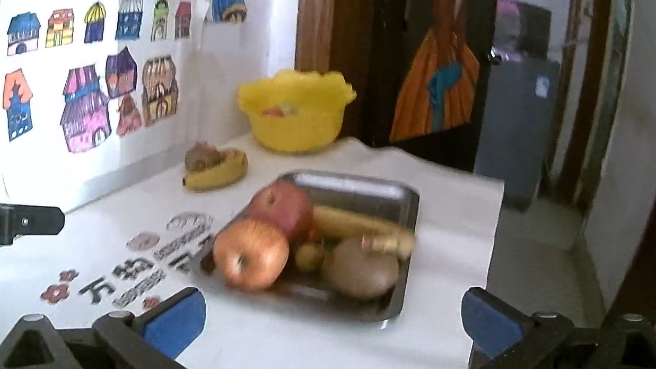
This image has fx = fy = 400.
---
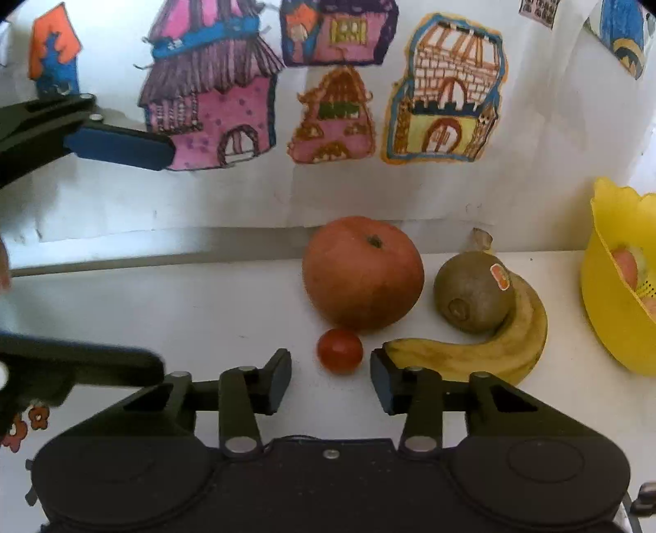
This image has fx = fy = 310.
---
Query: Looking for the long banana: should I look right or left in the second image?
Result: Right.
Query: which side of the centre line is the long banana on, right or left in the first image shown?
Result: Left.
